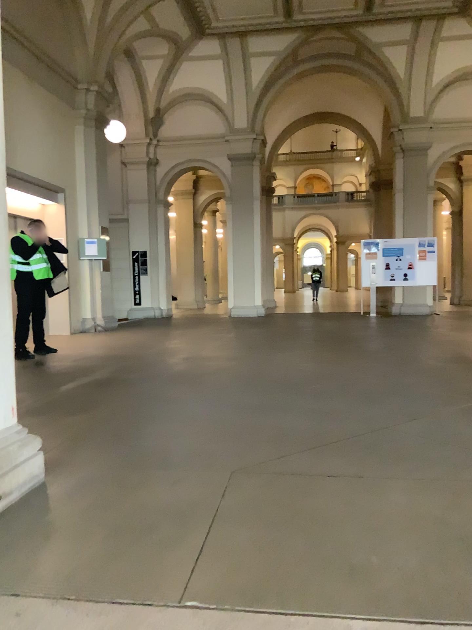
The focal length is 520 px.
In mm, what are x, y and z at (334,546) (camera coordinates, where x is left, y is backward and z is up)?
(-327, -1720, -783)

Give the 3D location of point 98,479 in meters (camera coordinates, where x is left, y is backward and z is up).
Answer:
(0.60, -2.31, -0.76)

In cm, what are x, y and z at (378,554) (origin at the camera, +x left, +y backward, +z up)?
(-46, -167, -78)

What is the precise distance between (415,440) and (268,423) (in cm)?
87

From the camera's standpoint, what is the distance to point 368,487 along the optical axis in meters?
2.20

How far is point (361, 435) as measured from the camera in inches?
116

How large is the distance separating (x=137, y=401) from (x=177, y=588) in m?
2.39

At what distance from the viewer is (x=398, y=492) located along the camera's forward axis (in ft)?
7.03

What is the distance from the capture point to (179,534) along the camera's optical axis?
1813mm

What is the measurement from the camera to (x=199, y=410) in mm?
3525

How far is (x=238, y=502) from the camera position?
2068 millimetres

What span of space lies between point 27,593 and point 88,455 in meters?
1.16

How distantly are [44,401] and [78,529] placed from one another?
210 centimetres

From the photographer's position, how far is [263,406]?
365 centimetres

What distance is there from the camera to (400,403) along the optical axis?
3.66 meters

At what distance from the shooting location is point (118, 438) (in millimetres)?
2934

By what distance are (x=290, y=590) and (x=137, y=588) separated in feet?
1.43
